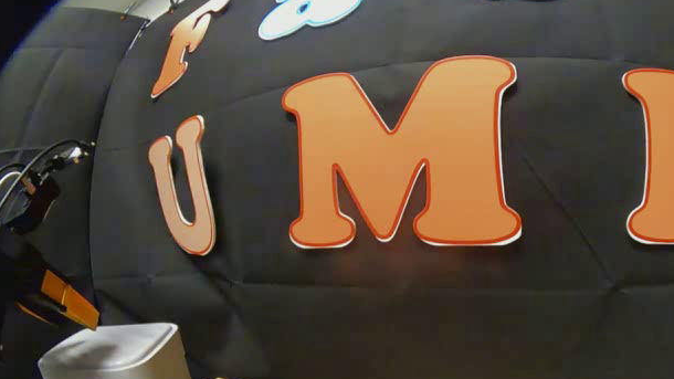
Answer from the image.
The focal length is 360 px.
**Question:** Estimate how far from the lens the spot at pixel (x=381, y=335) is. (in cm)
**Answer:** 53.0 centimeters

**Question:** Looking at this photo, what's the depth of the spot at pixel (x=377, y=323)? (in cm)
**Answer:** 53.1 centimeters

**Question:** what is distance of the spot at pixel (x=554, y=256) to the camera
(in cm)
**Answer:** 39.7 centimeters

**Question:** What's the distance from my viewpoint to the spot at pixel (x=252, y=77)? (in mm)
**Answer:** 672 millimeters

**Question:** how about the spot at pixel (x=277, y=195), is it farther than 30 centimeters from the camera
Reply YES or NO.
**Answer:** YES

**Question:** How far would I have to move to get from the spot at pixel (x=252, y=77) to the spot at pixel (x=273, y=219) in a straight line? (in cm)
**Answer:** 32.4 centimeters

